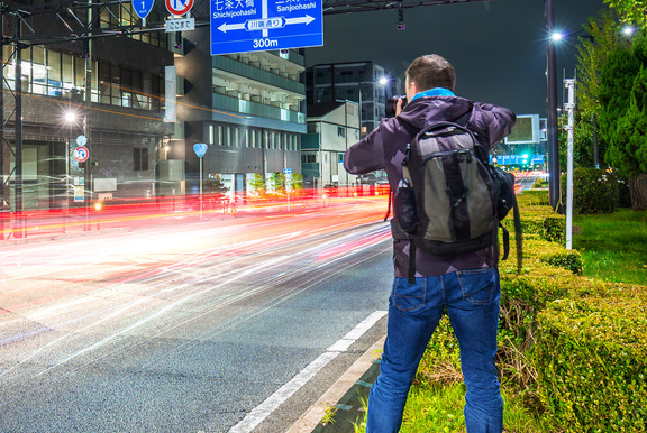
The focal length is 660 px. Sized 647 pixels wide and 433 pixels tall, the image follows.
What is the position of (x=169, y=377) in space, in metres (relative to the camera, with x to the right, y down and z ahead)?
(-1.39, 1.44, 5.92)

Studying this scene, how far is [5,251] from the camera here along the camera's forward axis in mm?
16502

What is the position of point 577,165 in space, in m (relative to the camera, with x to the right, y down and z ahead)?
(11.89, -2.52, 33.13)

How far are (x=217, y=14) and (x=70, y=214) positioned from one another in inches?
618

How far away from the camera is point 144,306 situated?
9.17m

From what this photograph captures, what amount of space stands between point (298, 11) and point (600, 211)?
15107mm

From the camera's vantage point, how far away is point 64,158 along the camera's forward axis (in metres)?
32.1

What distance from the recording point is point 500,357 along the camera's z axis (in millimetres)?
5378

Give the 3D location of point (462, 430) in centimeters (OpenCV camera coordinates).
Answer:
(84, 132, 442)

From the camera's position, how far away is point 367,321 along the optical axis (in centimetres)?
858

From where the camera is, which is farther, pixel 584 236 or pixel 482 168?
pixel 584 236

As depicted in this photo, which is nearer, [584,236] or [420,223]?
[420,223]

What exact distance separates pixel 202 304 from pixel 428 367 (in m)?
4.86

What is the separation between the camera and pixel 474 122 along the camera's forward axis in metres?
3.24

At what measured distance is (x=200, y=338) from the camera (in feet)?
24.4

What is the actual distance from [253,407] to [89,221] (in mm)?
23030

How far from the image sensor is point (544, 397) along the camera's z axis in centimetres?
383

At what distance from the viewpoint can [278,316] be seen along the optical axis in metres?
8.78

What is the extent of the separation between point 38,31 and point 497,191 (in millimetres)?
31036

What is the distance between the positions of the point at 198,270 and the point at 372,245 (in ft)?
22.9

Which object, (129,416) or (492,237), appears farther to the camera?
(129,416)

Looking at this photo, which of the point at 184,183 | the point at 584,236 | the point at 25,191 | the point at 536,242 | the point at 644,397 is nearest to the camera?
the point at 644,397

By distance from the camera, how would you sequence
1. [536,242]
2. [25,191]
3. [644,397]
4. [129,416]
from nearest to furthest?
1. [644,397]
2. [129,416]
3. [536,242]
4. [25,191]
